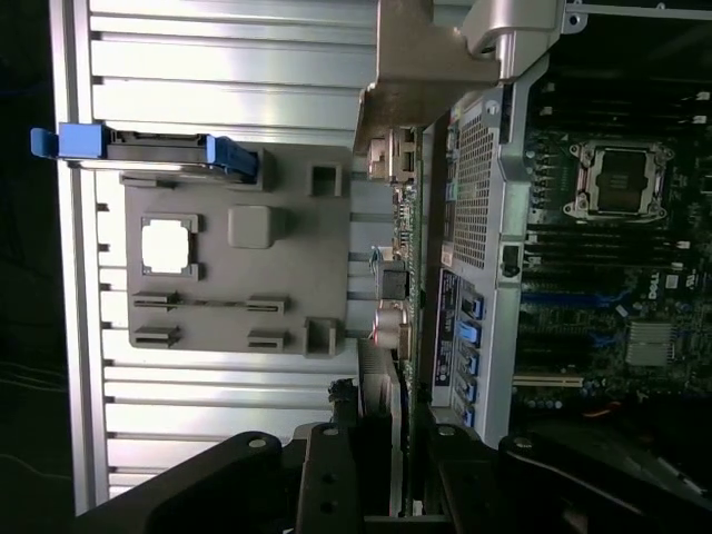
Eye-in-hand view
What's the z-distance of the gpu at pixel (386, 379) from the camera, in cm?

13.1 cm from the camera.

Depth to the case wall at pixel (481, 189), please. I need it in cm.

It's roughly 30.9 cm from the lens.

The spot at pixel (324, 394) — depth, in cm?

That's 45.7 cm.

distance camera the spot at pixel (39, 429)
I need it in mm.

The depth is 1362 mm.

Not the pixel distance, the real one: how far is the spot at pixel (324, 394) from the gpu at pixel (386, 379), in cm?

Roughly 34.1 cm.

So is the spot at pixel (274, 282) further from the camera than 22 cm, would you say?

Yep

